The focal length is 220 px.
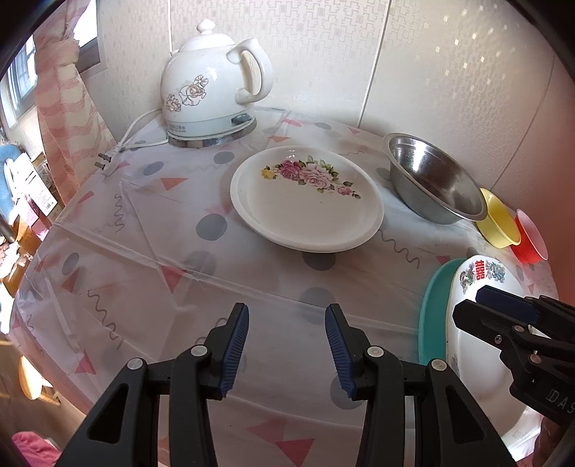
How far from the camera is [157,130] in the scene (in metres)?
0.312

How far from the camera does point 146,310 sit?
15.1 cm

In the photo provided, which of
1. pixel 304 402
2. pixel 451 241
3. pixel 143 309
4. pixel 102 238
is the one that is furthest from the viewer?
pixel 451 241

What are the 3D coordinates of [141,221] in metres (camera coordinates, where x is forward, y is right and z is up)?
(0.199, -0.155, 0.032)

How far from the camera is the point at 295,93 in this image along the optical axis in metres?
0.338

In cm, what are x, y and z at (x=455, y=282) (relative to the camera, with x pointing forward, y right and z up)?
(15.0, 14.8, -2.7)

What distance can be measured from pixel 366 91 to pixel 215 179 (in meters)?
0.315

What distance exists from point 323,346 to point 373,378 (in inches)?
3.60

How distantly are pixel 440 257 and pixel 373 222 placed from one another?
10.5 cm

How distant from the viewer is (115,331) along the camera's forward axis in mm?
136

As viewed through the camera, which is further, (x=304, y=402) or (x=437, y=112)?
(x=437, y=112)

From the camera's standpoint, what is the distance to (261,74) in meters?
0.198

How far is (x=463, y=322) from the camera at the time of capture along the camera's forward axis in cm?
9.8

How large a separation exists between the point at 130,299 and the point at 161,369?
0.122 meters

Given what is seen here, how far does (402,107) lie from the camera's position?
1.010 ft

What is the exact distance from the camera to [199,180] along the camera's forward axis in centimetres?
23.8

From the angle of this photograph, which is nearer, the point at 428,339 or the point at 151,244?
the point at 428,339

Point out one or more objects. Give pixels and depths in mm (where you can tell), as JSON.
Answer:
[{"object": "teal plate", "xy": [433, 323], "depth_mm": 155}, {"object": "white rose-pattern plate", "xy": [305, 201], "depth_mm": 231}, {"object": "yellow bowl", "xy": [497, 220]}, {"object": "red bowl", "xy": [531, 237]}, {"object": "patterned tablecloth", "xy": [144, 252], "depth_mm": 180}, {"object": "steel bowl", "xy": [431, 180], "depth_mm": 288}]
